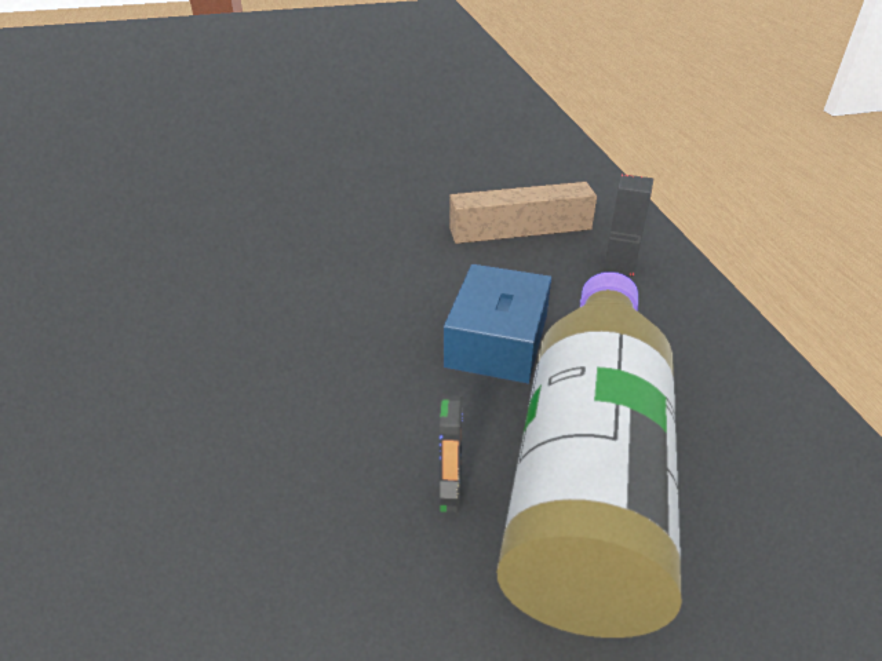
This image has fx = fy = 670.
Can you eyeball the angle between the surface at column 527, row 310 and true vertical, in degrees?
90
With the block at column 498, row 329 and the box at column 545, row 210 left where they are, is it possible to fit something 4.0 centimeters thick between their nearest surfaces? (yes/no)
yes
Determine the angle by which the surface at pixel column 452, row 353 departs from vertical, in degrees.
0
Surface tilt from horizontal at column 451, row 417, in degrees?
2
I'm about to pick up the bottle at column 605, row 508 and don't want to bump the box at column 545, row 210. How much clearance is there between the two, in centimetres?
11.0
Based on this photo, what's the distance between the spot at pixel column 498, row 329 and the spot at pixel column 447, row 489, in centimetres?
9.7
